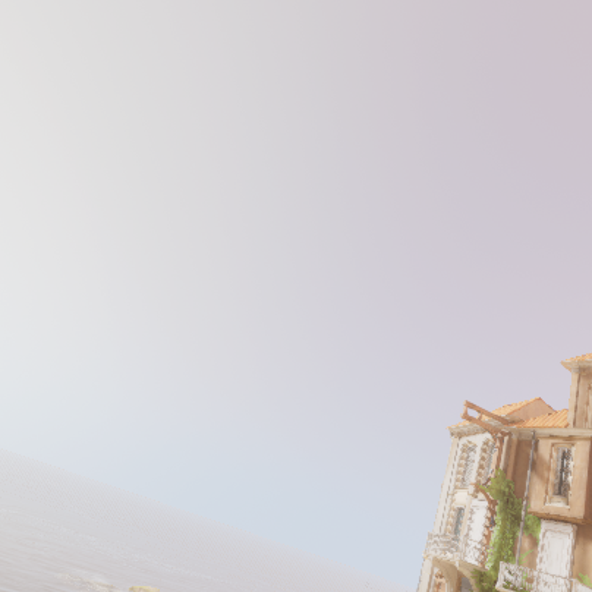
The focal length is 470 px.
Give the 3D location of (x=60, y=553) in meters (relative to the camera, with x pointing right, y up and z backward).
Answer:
(-35.46, -40.13, -73.40)

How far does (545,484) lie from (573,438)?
270 centimetres

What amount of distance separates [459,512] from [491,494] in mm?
4527

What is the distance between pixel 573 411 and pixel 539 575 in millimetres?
8594

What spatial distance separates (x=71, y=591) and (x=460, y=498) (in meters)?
47.8

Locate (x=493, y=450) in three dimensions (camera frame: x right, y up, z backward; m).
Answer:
(12.08, -9.53, -26.48)

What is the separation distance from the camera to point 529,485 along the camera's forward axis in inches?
896

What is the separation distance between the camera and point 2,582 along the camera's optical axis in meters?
47.8

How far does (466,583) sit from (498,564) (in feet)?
8.69

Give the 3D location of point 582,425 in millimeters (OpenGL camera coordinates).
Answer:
(14954, -6836, -22211)

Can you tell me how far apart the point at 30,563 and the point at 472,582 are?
196 feet

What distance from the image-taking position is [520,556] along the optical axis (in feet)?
69.3

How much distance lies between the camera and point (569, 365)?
24303 mm

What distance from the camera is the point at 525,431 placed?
79.9ft

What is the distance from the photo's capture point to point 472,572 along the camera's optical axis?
21.5 metres

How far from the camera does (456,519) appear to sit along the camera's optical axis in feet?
87.9

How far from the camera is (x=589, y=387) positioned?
910 inches

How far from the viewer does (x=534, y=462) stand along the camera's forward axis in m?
23.3
